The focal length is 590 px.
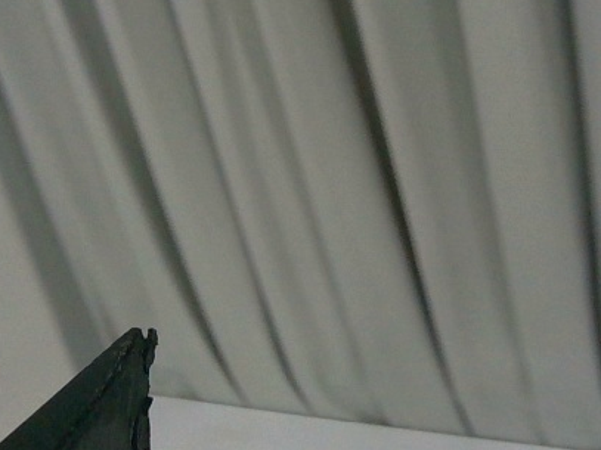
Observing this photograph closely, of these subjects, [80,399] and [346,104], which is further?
[346,104]

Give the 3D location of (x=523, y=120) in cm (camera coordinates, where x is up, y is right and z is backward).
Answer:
(8.8, 18.8, -48.4)

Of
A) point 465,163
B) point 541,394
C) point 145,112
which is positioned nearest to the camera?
point 465,163

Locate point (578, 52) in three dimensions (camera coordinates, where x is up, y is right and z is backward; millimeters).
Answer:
(136, 219, -449)

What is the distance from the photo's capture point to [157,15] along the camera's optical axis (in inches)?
25.74

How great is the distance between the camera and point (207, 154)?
0.710 meters

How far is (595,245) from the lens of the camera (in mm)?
520

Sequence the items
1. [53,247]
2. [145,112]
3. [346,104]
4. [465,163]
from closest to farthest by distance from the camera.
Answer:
1. [465,163]
2. [346,104]
3. [145,112]
4. [53,247]

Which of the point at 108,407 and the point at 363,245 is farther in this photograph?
the point at 363,245

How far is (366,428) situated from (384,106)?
0.450 meters

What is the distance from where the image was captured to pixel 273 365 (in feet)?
2.715

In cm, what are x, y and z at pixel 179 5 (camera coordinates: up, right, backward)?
(23.6, -12.9, -62.2)

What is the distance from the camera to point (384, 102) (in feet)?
1.779

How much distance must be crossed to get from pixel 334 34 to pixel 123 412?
51.1cm

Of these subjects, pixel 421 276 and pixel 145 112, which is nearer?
pixel 421 276

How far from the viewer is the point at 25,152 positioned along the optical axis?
91.7 centimetres

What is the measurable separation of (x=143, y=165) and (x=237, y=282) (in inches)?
8.08

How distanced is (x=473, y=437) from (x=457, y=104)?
1.360 feet

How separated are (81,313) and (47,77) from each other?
1.296 ft

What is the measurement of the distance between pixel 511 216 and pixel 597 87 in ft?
0.437

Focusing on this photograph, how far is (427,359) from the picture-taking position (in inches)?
26.54

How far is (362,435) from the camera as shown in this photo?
775mm

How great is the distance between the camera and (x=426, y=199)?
1.865 feet
